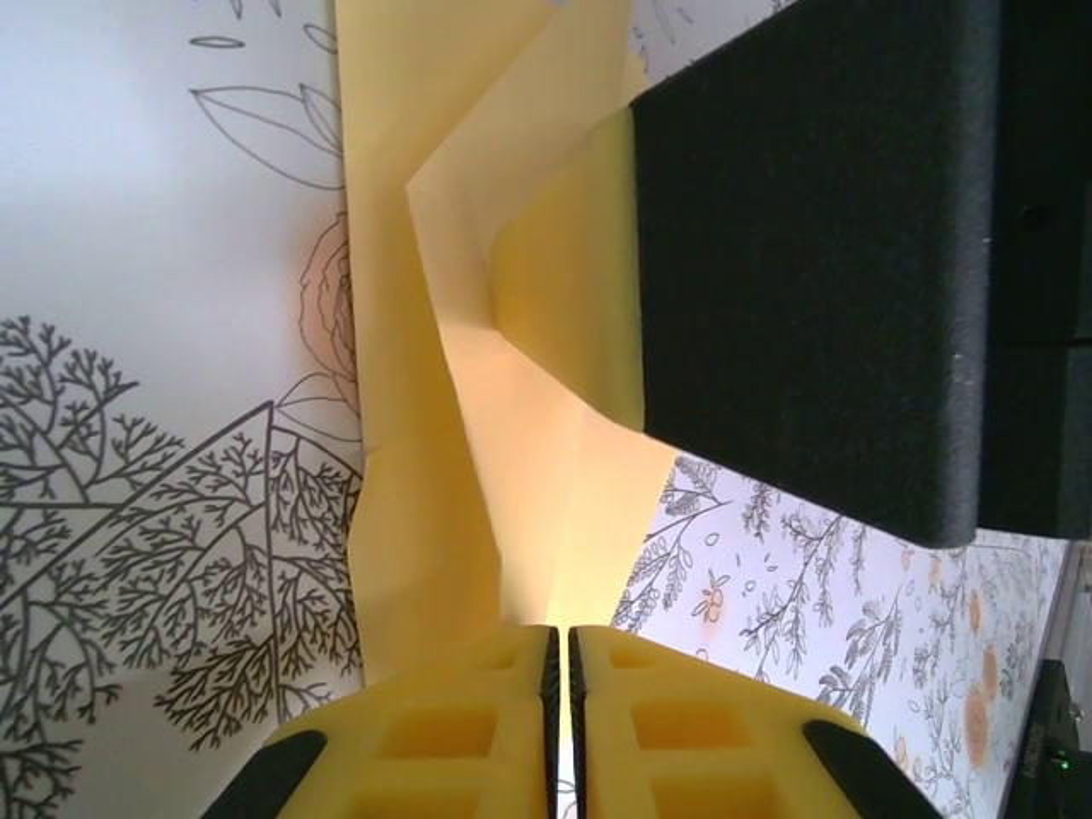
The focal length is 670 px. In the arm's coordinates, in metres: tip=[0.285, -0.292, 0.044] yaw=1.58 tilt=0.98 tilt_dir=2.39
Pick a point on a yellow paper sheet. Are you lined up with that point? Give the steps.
Yellow paper sheet: pixel (505, 507)
Spot straight below the gripper: (444, 635)
Error right in the image ≈ 0.009 m
Error up in the image ≈ 0.021 m
Image right, in the arm's axes = (cos(yaw), sin(yaw)) = (cos(1.58), sin(1.58)) = (-0.009, 1.000)
Image up, in the arm's axes = (-sin(yaw), cos(yaw)) = (-1.000, -0.009)
Move = error right × image right + error up × image up = 0.009 × (-0.009, 1.000) + 0.021 × (-1.000, -0.009) = (-0.021, 0.009) m
Target = tip + move = (0.285, -0.292) + (-0.021, 0.009) = (0.264, -0.283) m
Distance to move = √((-0.021)² + 0.009²) = 0.023 m
Lined up (within 0.02 m)? 0.023 ≥ 0.02, so no
